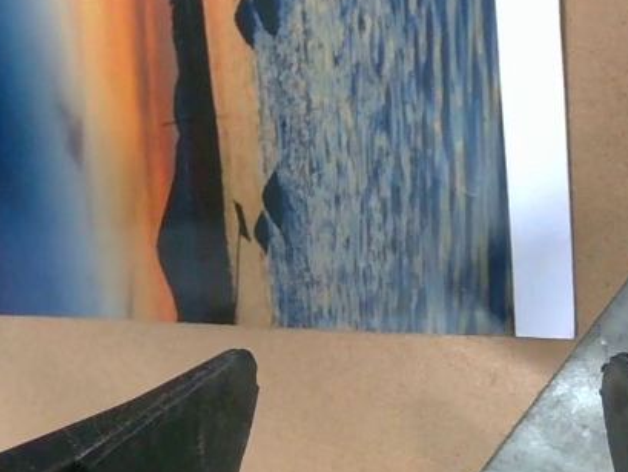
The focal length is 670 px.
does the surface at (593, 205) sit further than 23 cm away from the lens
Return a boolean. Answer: false
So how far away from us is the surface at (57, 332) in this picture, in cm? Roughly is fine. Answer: 30 cm
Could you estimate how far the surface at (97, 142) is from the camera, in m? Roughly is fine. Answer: 0.27 m
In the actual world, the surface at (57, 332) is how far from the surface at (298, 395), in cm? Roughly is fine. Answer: 12 cm
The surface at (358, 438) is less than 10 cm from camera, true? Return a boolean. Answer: false
